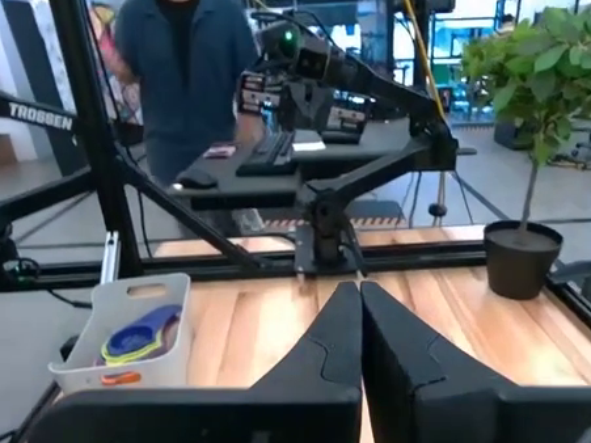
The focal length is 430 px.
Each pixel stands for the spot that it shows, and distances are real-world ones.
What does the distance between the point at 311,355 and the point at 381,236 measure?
853mm

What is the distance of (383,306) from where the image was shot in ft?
0.290

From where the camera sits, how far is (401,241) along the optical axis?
864 mm

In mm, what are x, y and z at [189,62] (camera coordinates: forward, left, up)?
(1311, 319, 483)

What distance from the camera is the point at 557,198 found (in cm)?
331.8

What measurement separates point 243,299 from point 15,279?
1.419ft

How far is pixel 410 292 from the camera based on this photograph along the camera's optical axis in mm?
704

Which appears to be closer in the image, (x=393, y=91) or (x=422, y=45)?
(x=393, y=91)

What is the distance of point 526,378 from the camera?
1.658 feet

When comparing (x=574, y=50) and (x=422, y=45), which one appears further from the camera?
(x=422, y=45)

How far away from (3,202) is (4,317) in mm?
1933

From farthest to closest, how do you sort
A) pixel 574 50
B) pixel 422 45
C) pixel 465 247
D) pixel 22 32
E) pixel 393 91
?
1. pixel 22 32
2. pixel 422 45
3. pixel 465 247
4. pixel 393 91
5. pixel 574 50

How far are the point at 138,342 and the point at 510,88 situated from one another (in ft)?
1.895

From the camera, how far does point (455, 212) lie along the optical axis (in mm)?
3107

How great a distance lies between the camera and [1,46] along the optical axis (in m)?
4.404

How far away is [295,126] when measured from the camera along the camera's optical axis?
555mm

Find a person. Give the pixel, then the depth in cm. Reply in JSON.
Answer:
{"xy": [189, 66], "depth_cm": 131.7}

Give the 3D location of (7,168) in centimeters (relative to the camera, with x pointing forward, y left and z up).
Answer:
(532.2, 347.6, 64.0)
